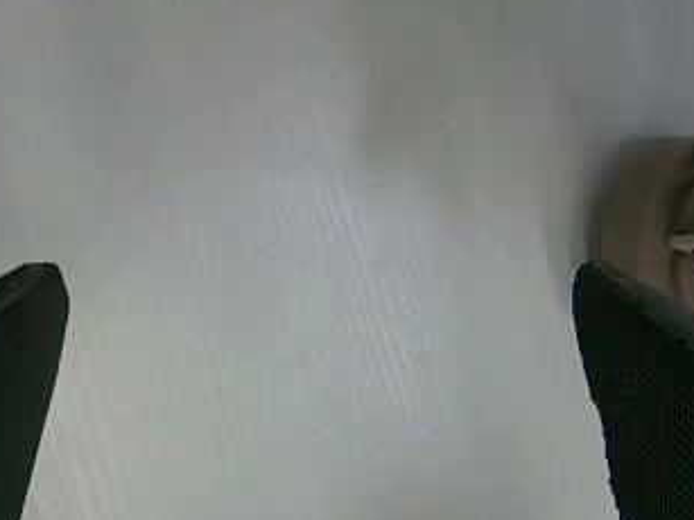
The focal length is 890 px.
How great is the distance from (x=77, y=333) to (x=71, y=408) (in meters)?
0.03

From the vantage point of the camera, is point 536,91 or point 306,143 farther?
point 536,91

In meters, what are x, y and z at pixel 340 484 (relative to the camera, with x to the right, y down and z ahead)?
(-0.003, 0.096, 0.392)

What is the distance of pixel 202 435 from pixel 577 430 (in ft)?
0.62

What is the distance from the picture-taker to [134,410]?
0.35 m

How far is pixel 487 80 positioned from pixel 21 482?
0.32 m

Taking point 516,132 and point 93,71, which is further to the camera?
point 516,132

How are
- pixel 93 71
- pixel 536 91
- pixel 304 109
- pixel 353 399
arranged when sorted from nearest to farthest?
pixel 93 71 → pixel 304 109 → pixel 353 399 → pixel 536 91

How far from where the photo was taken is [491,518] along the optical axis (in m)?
0.43

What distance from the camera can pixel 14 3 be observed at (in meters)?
0.31

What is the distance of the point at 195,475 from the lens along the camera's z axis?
36.3cm

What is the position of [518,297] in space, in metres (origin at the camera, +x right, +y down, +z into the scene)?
(0.080, 0.017, 0.422)

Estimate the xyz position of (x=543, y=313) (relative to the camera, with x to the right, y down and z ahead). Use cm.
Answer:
(9.3, 2.4, 42.9)

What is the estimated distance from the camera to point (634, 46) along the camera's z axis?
1.436ft

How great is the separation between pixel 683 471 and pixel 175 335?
266 millimetres

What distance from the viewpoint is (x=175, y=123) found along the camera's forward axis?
0.34 metres

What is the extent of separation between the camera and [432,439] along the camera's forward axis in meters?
0.41

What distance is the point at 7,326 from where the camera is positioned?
0.405 ft

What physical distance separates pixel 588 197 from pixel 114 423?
24.4cm

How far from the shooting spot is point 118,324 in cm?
34.2

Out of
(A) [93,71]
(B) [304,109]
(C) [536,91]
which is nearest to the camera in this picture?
(A) [93,71]

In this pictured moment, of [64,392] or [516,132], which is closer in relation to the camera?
[64,392]

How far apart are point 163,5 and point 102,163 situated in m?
0.07
